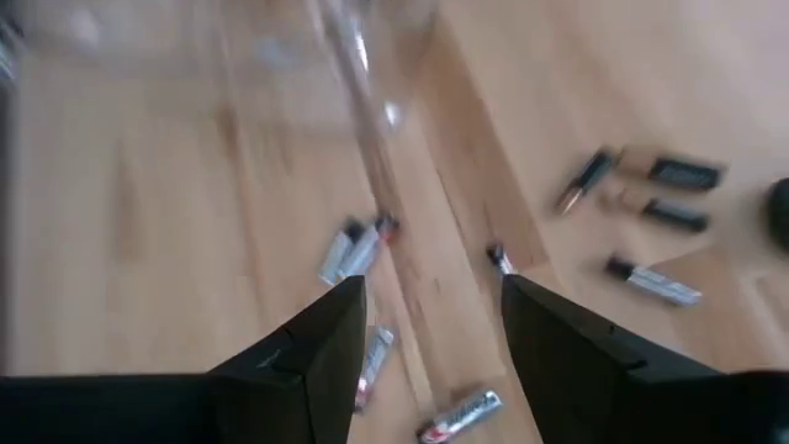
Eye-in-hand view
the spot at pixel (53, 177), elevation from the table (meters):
0.000
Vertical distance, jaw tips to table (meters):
0.129
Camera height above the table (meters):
0.239
